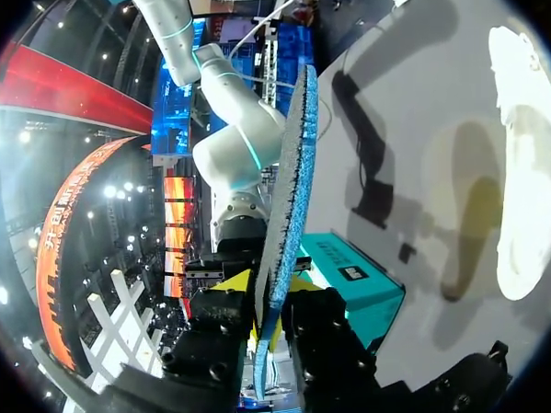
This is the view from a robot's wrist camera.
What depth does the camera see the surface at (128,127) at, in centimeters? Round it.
About 302 centimeters
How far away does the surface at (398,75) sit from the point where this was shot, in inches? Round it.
About 11 inches
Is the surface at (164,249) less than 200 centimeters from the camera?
No
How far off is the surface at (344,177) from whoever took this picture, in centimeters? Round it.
About 56 centimeters
